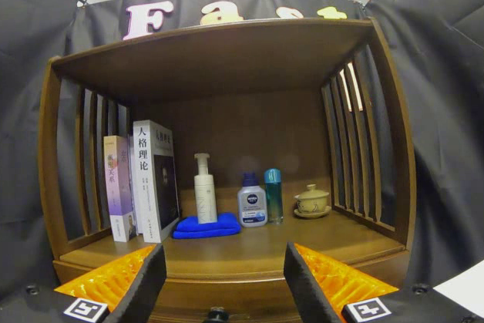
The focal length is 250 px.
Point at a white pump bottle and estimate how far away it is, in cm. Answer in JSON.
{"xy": [202, 180], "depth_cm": 54.7}
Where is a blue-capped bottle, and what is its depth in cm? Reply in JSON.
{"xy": [273, 180], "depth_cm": 54.1}
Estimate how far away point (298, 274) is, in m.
0.12
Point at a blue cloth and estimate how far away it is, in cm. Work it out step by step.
Location: (191, 230)
Endpoints: (175, 229), (238, 222)
Size in pixels = √((238 - 175)² + (229 - 222)²) = 63 px
Actual size ≈ 12.8 cm
Depth = focal length × actual size / size in pixels = 250 × 12.8 / 63 = 50.8 cm
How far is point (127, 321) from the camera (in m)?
0.07
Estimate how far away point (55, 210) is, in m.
0.33
